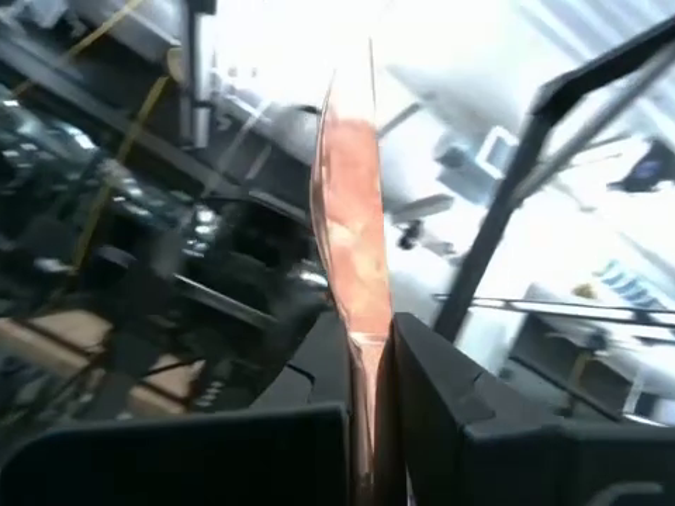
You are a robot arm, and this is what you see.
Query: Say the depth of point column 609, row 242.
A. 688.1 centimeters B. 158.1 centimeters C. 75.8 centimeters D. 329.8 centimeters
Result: D.
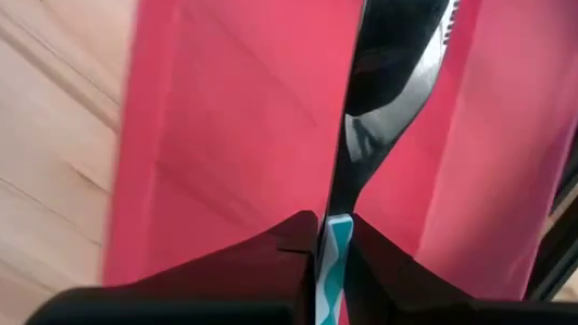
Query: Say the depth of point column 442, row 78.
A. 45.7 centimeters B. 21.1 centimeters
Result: B.
